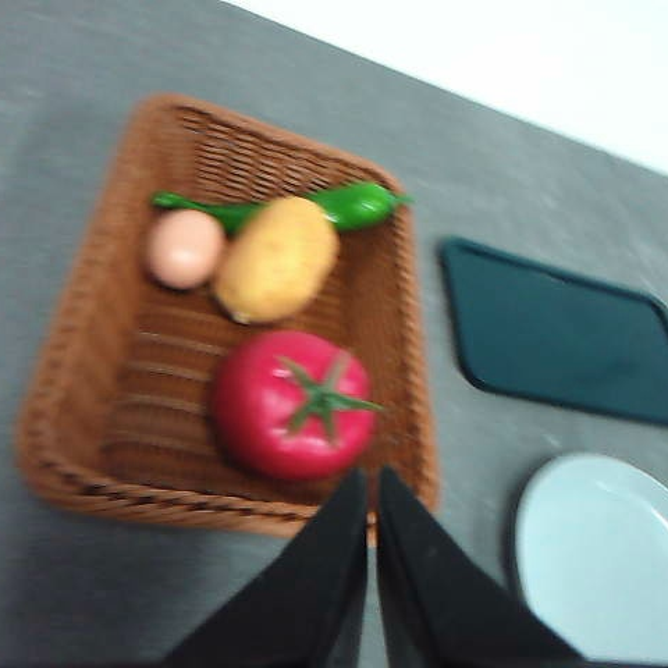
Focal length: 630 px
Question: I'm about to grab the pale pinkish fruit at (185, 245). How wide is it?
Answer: 4.1 centimetres

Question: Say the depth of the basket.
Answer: 28.4 centimetres

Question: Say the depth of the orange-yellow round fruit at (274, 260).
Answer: 36.4 centimetres

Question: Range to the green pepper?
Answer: 44.0 centimetres

